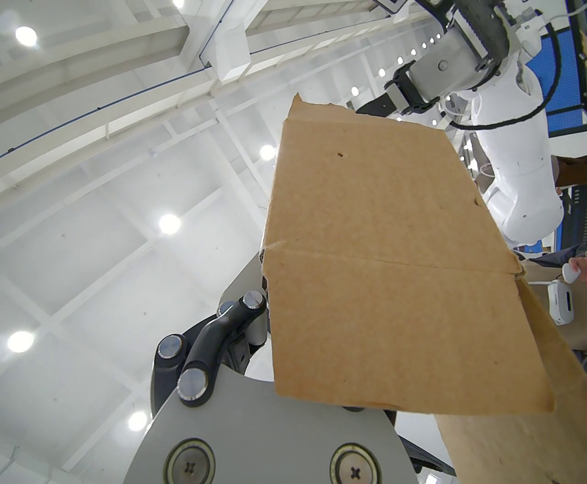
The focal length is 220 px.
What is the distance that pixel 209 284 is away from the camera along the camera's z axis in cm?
460.8

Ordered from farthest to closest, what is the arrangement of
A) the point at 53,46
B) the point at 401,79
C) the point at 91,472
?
the point at 91,472, the point at 53,46, the point at 401,79

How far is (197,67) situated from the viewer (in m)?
4.092

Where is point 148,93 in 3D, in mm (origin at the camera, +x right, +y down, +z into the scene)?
(-2054, -2348, 3468)

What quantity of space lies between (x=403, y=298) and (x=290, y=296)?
0.032 metres

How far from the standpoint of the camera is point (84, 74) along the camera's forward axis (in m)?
3.319

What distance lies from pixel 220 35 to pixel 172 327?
535.6 cm

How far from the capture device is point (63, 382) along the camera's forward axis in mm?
3715

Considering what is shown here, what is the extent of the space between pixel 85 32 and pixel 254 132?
3.062 meters

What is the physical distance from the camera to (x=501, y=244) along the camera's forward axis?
6.3 cm

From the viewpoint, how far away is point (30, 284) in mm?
3593

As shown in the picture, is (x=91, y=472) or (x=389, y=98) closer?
(x=389, y=98)

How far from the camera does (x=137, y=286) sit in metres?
4.183

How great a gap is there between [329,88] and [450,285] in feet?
22.347

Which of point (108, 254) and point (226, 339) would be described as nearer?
point (226, 339)

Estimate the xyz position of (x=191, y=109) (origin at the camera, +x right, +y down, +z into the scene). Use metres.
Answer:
(-1.641, -2.509, 4.231)

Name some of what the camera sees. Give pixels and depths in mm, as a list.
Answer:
- flat carton panel (390, 284): 62 mm

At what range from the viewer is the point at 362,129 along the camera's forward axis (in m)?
0.093
